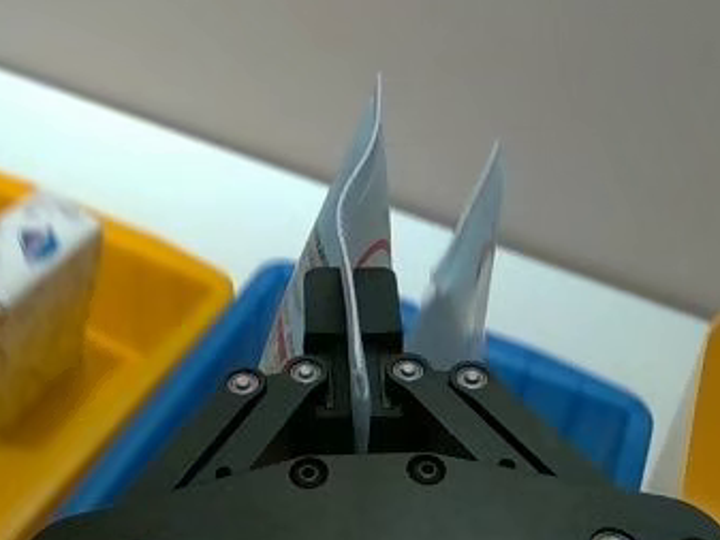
<question>Please identify which of pixel [473, 231] and pixel [520, 248] is nearest the camera.
A) pixel [473, 231]
B) pixel [520, 248]</question>
<answer>A) pixel [473, 231]</answer>
<question>Measure how far pixel [272, 144] and pixel [364, 408] are from each other.
A) 19.1 centimetres
B) 40.4 centimetres
C) 9.0 centimetres</question>
<answer>B) 40.4 centimetres</answer>
<question>pixel [364, 408] further from lens than pixel [105, 69]
A) No
B) Yes</question>
<answer>A) No</answer>
